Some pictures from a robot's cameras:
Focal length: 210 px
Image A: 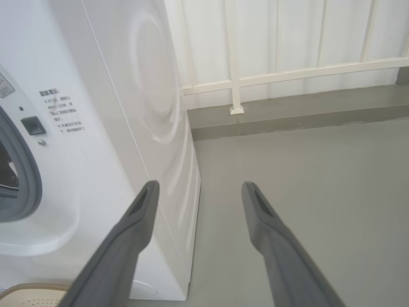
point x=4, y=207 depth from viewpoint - 35cm
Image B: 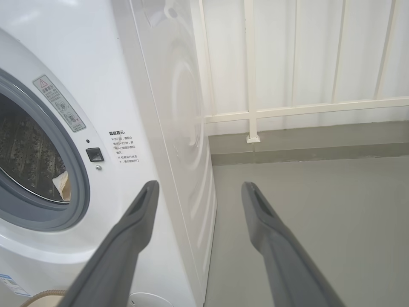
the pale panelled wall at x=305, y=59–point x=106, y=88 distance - 110cm
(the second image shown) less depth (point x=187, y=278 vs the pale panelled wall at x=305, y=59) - Point x=187, y=278
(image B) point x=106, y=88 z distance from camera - 25cm
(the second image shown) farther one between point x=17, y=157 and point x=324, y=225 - Point x=324, y=225
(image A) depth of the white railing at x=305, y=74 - 108cm
